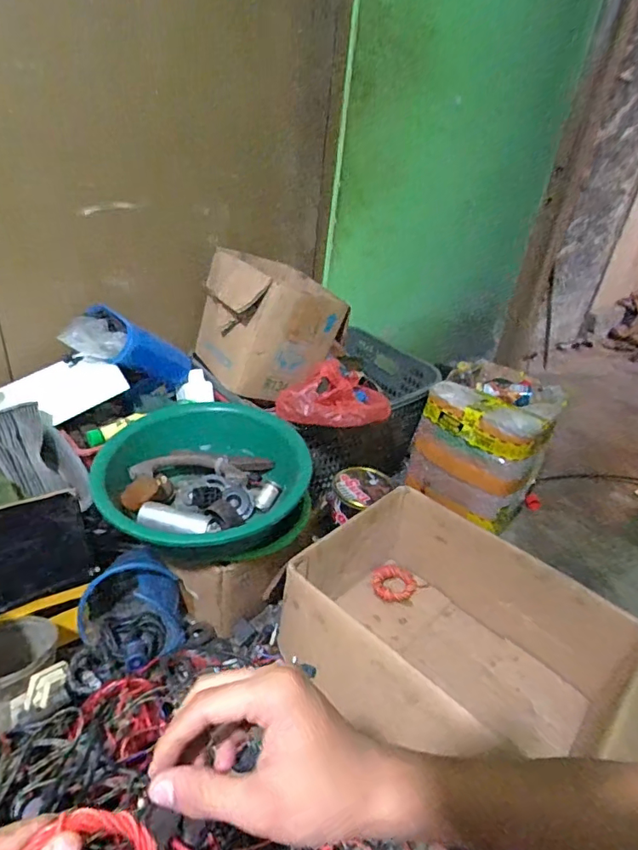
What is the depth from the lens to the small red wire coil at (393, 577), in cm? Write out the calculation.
Opposite edges: (370, 582), (417, 582)
Actual size across the line of sight: about 10.2 cm
Size in the image = 417 - 370 = 47 px
Focal length: about 500 px
Distance = focal length * actual size / size in the image = 500 * 10.2 / 47 = 108.5 cm
